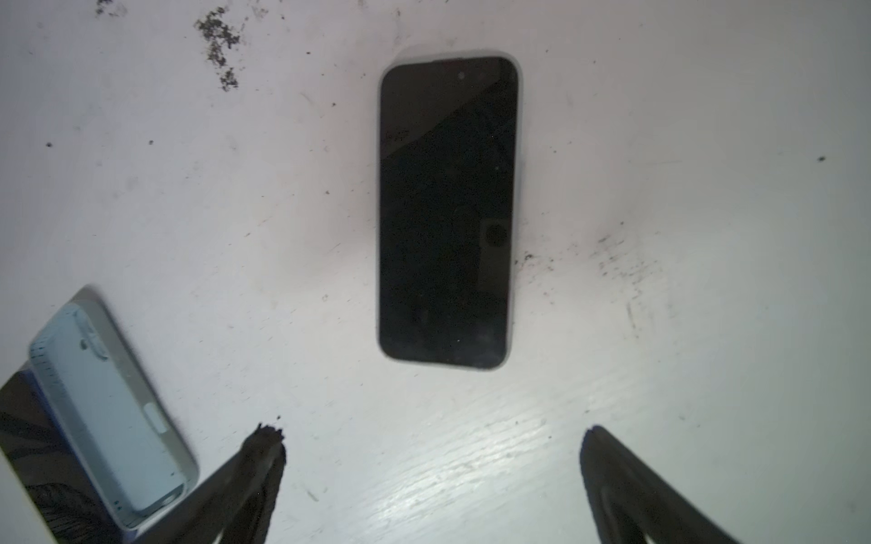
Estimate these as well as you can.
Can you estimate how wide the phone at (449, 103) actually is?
That'd be about 3 inches.
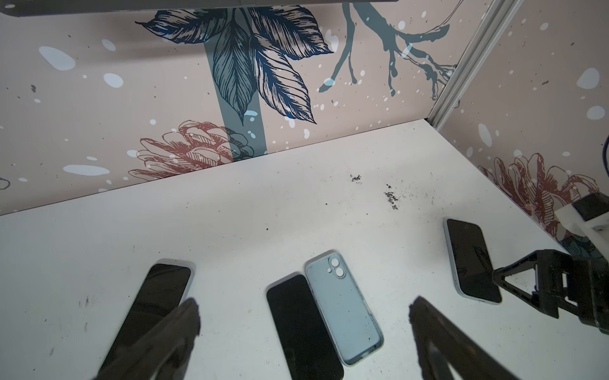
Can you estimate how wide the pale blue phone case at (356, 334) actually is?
That'd be about 3 inches.
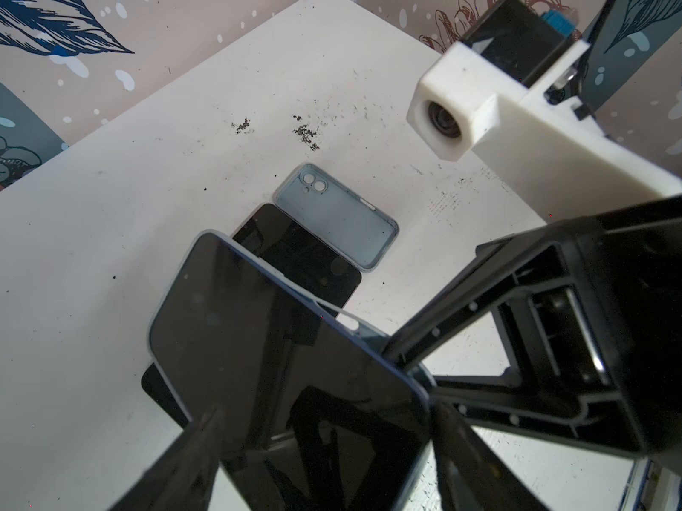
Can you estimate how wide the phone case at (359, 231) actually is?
That'd be about 3 inches.
